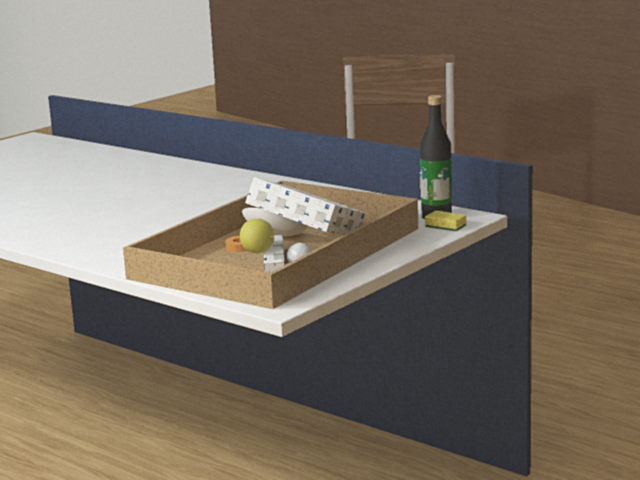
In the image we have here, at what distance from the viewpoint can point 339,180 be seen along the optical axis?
356.5cm

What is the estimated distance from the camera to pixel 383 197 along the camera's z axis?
10.115 ft

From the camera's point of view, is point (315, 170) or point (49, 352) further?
point (49, 352)

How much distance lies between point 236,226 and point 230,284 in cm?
48.5

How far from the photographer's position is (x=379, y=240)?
2.915 meters

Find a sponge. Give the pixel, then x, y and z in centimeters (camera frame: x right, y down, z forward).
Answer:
(446, 221), at (30.1, -4.4, 303.4)

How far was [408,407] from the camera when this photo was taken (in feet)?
11.902

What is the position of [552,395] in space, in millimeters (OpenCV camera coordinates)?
(709, 474, 3892)

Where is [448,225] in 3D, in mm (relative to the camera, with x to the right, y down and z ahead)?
(306, -34, 3034)

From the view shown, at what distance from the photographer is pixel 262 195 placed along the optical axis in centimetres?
285.0

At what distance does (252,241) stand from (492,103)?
3.546 m

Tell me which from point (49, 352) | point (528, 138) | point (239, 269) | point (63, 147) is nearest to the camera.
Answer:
point (239, 269)

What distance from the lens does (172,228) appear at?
9.531 feet

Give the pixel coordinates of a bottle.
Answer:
[435, 163]

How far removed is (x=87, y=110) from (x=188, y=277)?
1.643 meters

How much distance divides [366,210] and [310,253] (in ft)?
1.526

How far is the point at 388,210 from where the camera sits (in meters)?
3.086

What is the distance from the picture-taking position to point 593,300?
4634 mm

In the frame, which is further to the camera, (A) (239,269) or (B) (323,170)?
(B) (323,170)
